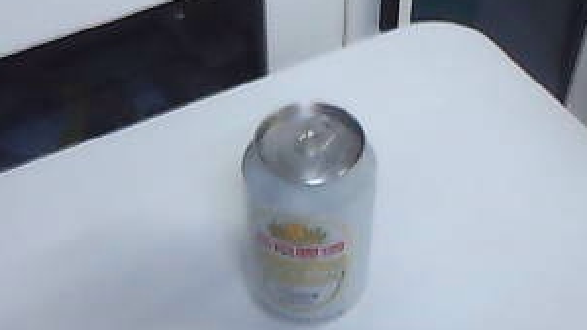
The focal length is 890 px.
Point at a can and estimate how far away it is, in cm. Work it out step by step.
Pixel: (309, 169)
Endpoints: (248, 211), (372, 211)
Size in the image = 372 - 248 = 124 px
Actual size ≈ 6.0 cm
Distance from the camera = focal length * actual size / size in the image = 890 * 6.0 / 124 = 43.1 cm
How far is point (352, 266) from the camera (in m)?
0.46
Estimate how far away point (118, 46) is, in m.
0.61
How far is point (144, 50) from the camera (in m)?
0.63
